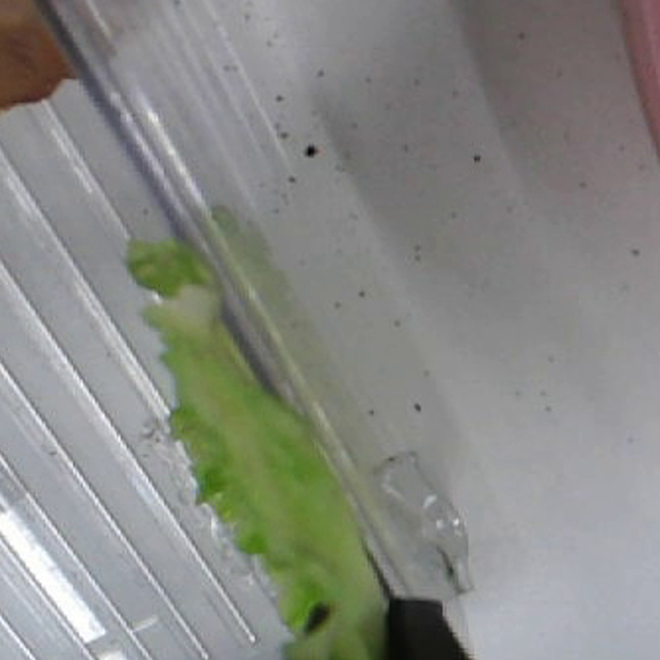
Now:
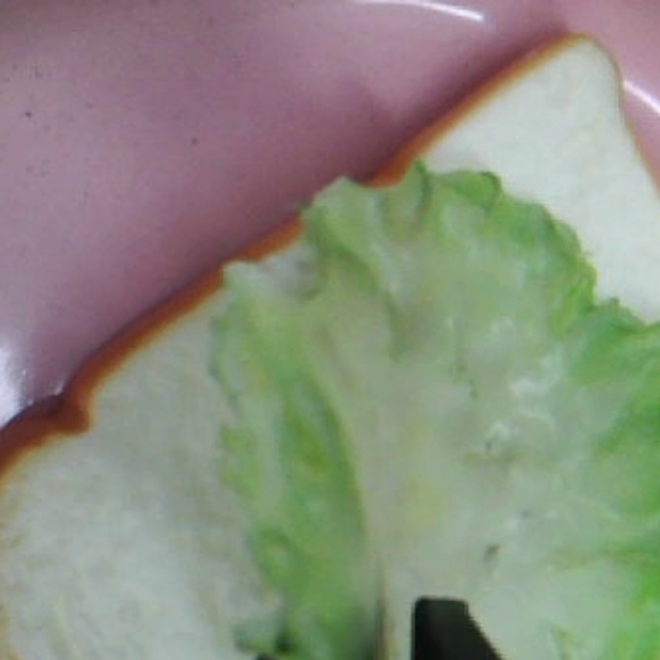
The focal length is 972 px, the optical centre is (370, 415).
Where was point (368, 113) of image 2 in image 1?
out of view
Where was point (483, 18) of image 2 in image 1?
out of view
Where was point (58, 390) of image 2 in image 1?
out of view
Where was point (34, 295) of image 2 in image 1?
out of view
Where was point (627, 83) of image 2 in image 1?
out of view
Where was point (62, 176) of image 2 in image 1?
out of view
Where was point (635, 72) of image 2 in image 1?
out of view
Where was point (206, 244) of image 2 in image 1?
out of view
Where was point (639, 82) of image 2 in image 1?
out of view
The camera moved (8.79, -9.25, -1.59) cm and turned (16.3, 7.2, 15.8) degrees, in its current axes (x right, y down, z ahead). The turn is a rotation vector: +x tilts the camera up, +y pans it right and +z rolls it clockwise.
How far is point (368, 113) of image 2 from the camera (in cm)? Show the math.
In image 1: out of view, so can't triangulate
Depth by eye ~ 16.6 cm
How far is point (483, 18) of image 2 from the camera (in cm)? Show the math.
In image 1: out of view, so can't triangulate
Depth by eye ~ 16.3 cm
